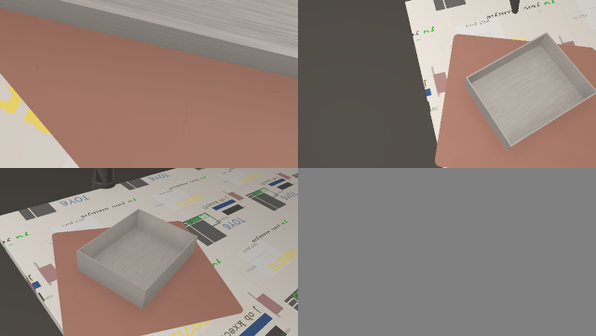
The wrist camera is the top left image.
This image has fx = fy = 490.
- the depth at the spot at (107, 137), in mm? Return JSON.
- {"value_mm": 262}
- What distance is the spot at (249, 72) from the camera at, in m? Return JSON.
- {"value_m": 0.273}
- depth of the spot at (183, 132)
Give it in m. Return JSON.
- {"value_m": 0.268}
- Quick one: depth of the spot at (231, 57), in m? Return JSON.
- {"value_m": 0.250}
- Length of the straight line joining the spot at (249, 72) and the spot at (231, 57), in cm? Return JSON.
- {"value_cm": 2.8}
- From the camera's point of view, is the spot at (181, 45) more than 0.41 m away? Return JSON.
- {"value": false}
